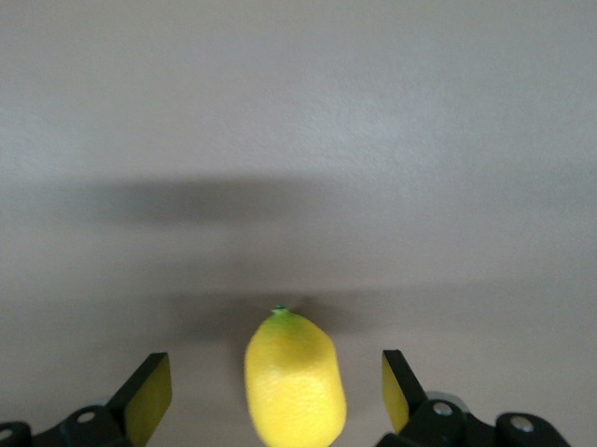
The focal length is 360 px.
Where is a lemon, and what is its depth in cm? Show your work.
Pixel: (296, 390)
Edges: (244, 376), (340, 376)
Size in the image = 340 − 244 = 96 px
Real size ≈ 5.9 cm
Distance from the camera = focal length × real size ÷ size in the image = 360 × 5.9 ÷ 96 = 22.1 cm
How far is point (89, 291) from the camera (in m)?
0.247
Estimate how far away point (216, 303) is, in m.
0.249
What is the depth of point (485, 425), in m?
0.104
